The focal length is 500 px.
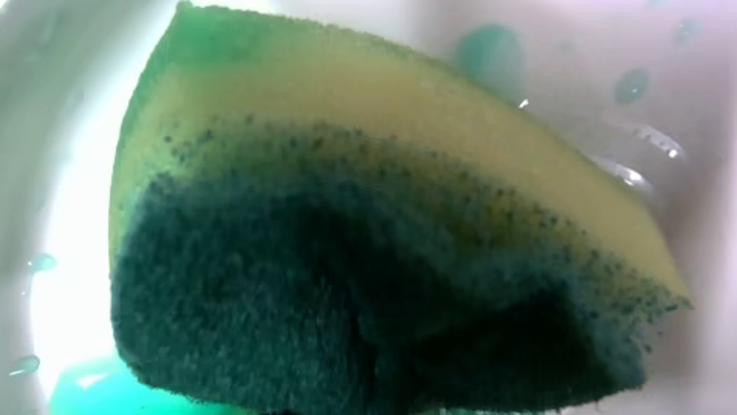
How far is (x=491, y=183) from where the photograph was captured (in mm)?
66

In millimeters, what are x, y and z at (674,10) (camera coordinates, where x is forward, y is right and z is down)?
(75, 43, -28)

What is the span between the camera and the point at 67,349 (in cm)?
8.5

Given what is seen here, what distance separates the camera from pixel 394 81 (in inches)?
2.67

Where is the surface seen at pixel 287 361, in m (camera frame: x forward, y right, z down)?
(0.066, -0.011, 0.021)

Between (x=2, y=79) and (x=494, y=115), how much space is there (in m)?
0.07

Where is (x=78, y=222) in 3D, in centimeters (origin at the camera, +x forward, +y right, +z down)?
(7.7, -4.7, 0.2)

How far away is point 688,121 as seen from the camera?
0.279 ft

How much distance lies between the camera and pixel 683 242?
0.10 meters

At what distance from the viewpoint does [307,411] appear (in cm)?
6.8

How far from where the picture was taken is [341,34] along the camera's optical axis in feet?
0.23

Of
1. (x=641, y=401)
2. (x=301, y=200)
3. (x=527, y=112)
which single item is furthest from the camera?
(x=641, y=401)

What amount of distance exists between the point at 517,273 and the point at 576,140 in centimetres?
3.0

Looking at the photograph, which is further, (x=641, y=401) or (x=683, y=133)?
(x=641, y=401)

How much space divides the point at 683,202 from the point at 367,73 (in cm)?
6.3

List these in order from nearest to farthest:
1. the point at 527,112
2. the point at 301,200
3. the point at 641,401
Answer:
the point at 301,200, the point at 527,112, the point at 641,401

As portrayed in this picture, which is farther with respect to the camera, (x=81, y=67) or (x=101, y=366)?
(x=101, y=366)

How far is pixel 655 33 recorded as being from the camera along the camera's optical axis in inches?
3.02

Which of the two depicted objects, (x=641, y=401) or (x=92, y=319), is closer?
(x=92, y=319)

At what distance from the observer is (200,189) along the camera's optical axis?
0.195 ft

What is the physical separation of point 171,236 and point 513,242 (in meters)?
0.04

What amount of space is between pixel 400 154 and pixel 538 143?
0.090ft

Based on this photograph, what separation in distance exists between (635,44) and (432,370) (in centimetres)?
5.7
